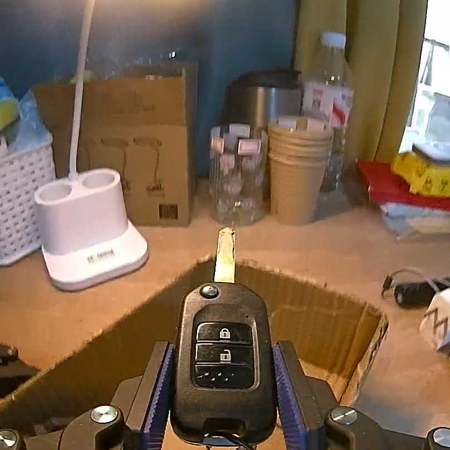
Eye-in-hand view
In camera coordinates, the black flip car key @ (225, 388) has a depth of 100mm.
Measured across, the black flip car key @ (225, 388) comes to 31mm.
